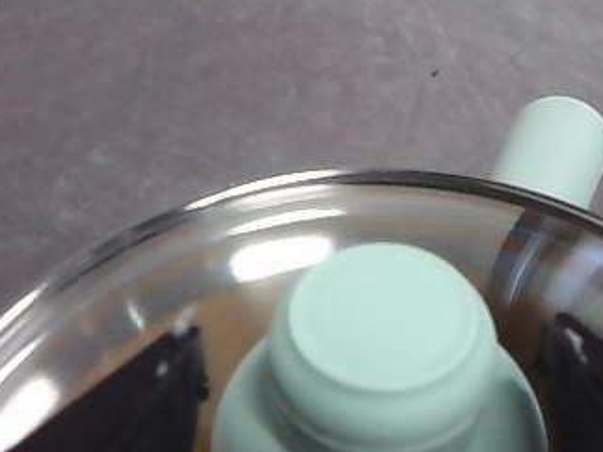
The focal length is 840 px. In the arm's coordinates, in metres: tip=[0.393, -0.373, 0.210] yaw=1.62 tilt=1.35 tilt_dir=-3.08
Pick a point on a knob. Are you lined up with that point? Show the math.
Knob: pixel (380, 428)
Spot straight below the gripper: (382, 345)
Offset right in the picture ≈ 0.001 m
Offset up in the picture ≈ -0.028 m
Picture right, in the arm's axes = (cos(yaw), sin(yaw)) = (cos(1.62), sin(1.62)) = (-0.049, 0.999)
Picture up, in the arm's axes = (-sin(yaw), cos(yaw)) = (-0.999, -0.049)
Move = offset right × picture right + offset up × picture up = 0.001 × (-0.049, 0.999) + (-0.028) × (-0.999, -0.049) = (0.028, 0.002) m
Goal = tip + move = (0.393, -0.373) + (0.028, 0.002) = (0.421, -0.371) m
Distance to move = √(0.028² + 0.002²) = 0.028 m
Lined up (within 0.02 m)? 0.028 ≥ 0.02, so no
